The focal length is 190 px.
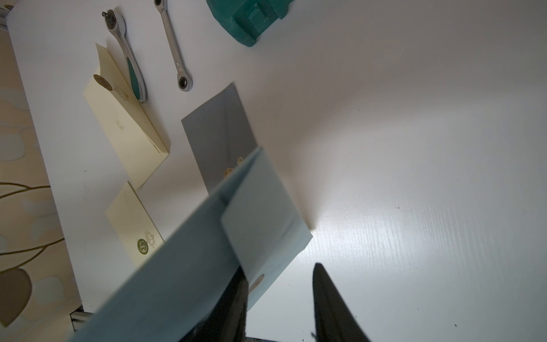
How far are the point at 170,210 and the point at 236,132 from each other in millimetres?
192

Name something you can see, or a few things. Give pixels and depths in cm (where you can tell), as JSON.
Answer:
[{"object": "round gold seal", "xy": [256, 283]}, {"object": "dark grey paper envelope", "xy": [218, 133], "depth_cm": 28.8}, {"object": "smaller cream paper envelope", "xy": [133, 224], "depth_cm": 38.7}, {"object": "long cream paper envelope", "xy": [124, 118]}, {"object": "small steel ratchet spanner", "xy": [174, 50], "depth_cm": 29.6}, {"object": "pale blue paper envelope", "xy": [189, 266]}]

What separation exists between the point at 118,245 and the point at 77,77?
0.342 metres

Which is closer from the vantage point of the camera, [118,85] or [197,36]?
[197,36]

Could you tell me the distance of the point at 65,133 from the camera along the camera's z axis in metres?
0.441

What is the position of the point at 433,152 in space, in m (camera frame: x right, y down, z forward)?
(0.161, -0.014, 0.198)

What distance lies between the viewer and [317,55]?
228 millimetres

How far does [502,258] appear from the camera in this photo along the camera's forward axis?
0.188 m

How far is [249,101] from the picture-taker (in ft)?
0.870

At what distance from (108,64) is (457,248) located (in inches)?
21.25

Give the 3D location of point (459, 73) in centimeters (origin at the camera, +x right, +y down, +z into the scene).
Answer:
(17.5, -8.5, 18.4)

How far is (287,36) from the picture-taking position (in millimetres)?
238

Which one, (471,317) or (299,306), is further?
(299,306)

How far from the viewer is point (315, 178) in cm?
24.5

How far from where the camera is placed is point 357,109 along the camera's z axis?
21.9cm

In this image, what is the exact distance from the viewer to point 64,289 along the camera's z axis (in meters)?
0.522

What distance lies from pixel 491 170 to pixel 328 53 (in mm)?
198

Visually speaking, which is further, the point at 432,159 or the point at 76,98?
the point at 76,98
